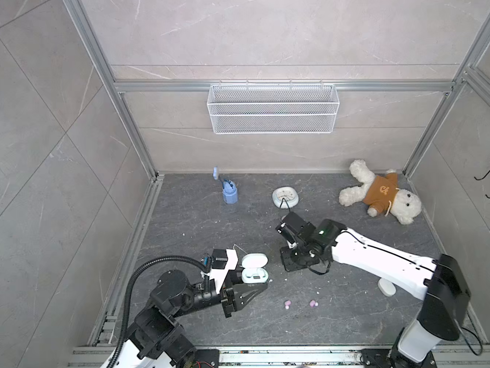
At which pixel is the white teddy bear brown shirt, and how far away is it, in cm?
(383, 192), 105.7 cm
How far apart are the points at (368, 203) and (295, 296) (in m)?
0.483
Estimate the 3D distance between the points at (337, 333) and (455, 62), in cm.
96.3
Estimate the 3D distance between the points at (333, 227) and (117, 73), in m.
0.882
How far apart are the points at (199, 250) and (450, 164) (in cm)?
99.3
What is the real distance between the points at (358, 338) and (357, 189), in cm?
55.2
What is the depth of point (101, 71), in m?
0.871
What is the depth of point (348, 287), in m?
0.896
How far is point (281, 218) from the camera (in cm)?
105.2
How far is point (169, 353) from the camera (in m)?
0.637
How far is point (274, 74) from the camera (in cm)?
91.8
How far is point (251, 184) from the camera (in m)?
1.193
